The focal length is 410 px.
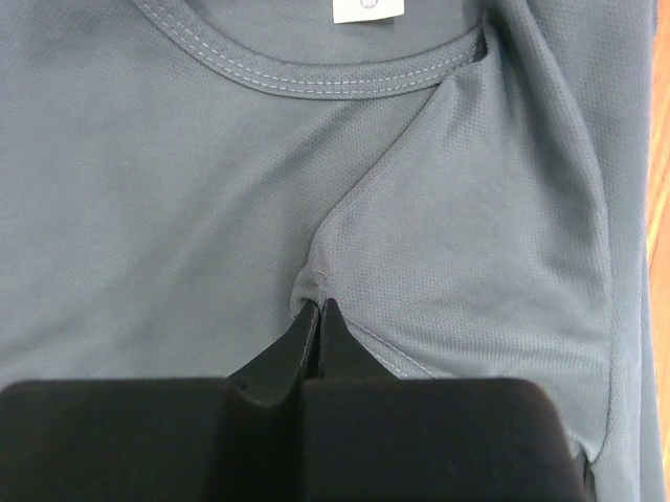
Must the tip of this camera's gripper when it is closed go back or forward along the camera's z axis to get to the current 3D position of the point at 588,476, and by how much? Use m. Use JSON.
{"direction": "forward", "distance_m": 0.030}

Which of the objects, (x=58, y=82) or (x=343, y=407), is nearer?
(x=343, y=407)

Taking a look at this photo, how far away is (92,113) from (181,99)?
31 millimetres

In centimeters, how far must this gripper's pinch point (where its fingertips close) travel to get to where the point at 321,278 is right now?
1.1

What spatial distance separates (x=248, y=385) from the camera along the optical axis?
0.245 feet

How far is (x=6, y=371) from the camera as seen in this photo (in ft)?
0.497

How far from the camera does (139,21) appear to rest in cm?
13.9

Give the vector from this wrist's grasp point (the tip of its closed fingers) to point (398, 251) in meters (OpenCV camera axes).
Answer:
(0.029, -0.020, 0.007)

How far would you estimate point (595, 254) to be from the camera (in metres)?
0.154

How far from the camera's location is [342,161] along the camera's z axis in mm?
156

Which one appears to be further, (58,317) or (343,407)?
(58,317)

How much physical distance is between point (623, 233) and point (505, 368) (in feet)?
0.229

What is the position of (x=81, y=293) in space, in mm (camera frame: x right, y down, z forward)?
(-95, 15, 150)

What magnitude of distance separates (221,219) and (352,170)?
0.172 ft

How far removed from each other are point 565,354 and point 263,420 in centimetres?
15.8

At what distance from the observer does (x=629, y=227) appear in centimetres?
15.8

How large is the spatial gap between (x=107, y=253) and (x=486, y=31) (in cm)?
16.1

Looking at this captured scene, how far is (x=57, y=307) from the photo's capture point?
0.150 metres

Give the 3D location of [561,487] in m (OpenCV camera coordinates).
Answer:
(0.016, 0.017, 0.029)

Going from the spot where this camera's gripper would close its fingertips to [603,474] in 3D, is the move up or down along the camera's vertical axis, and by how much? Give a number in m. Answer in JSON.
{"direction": "down", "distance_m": 0.076}

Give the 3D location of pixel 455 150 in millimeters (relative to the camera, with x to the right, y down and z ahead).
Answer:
(44, -38, 153)

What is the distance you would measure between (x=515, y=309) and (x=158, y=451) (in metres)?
0.156

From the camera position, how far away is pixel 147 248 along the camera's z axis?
0.496 ft

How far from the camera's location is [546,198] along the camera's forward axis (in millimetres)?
156
